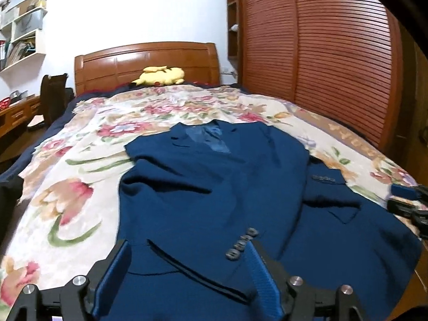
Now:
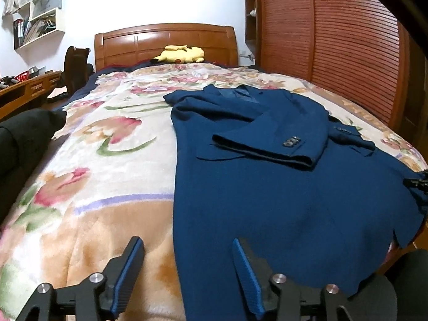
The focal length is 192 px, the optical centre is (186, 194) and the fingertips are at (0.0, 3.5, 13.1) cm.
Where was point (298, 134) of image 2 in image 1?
[260, 219]
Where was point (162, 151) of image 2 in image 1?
[101, 247]
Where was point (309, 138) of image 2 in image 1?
[272, 225]
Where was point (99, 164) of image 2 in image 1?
[47, 261]
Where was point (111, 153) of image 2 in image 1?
[59, 243]
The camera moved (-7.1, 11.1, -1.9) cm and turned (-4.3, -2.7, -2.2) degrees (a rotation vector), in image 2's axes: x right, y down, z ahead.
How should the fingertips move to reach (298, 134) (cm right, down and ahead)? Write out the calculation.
In image 1: (260, 219)
Lens distortion: too large to triangulate
Depth by eye ~ 24.7 cm
Right of the camera ~ 17.4 cm
Down from the camera ~ -9.3 cm
From the fingertips = (right, down, depth) - fingertips = (17.4, -9.3, 24.7) - (0.0, 3.5, 13.1) = (17.4, -12.8, 11.6) cm
Is that point where the fingertips would close? no
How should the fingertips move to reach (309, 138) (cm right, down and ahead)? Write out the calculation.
In image 1: (272, 225)
Lens distortion: too large to triangulate
Depth by eye ~ 23.7 cm
Right of the camera ~ 18.7 cm
Down from the camera ~ -8.5 cm
From the fingertips = (right, down, depth) - fingertips = (18.7, -8.5, 23.7) - (0.0, 3.5, 13.1) = (18.7, -12.0, 10.6) cm
Is that point where the fingertips would close? no
